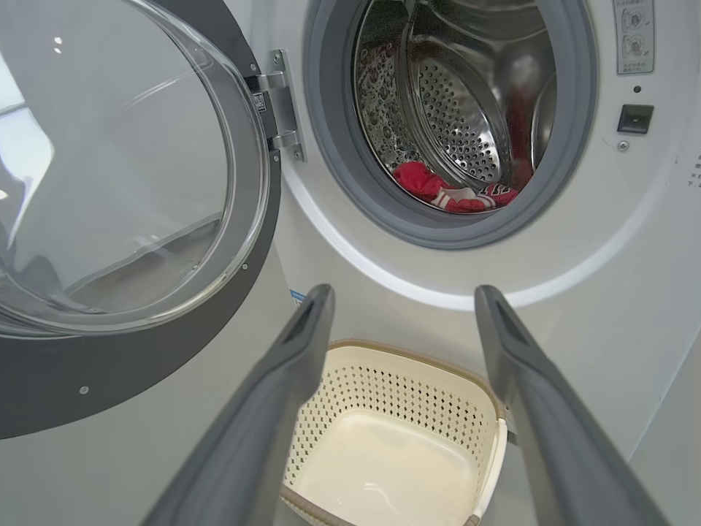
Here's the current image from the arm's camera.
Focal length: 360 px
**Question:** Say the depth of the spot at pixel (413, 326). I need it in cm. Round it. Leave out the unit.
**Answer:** 48

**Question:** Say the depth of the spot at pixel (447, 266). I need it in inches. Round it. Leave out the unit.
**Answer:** 16

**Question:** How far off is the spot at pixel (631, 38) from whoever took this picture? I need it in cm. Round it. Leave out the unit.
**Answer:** 21

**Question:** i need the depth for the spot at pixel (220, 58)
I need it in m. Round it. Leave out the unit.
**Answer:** 0.37

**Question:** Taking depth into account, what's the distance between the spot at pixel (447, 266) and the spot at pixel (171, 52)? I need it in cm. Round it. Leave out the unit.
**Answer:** 36

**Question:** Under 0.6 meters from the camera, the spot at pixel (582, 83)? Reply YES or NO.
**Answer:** YES

